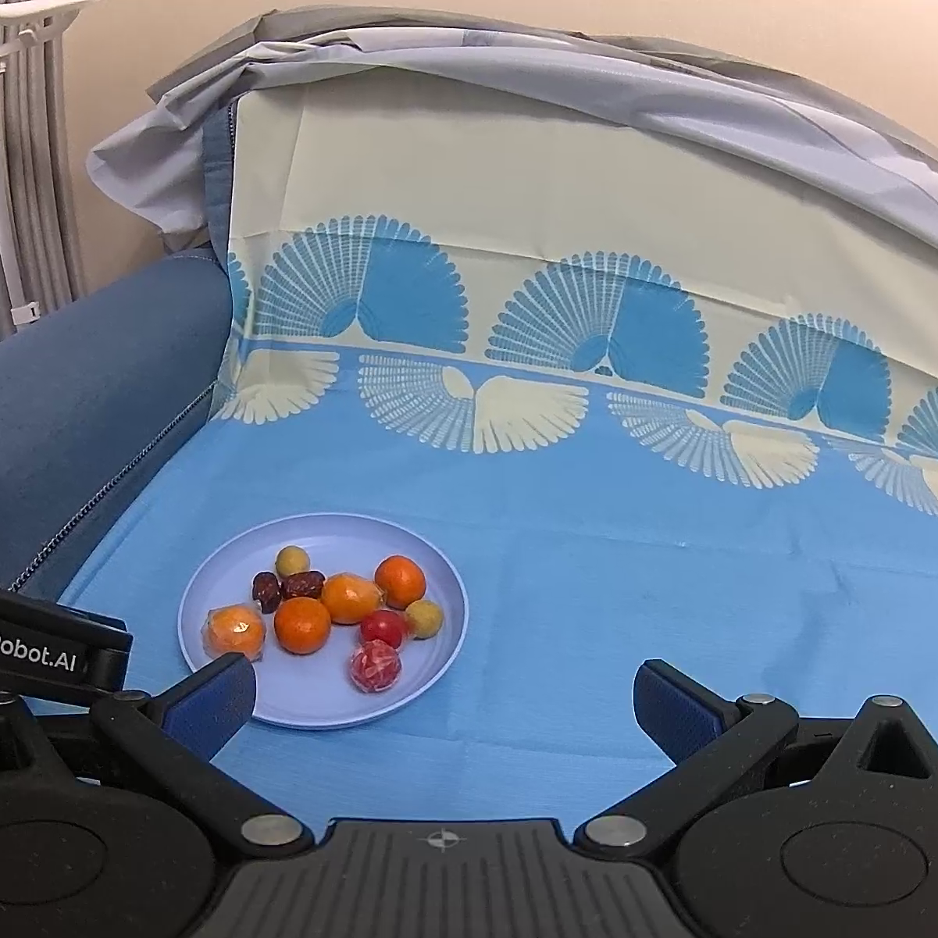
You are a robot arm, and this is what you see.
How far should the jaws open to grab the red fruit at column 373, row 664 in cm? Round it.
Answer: 3
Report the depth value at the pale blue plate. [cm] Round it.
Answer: 35
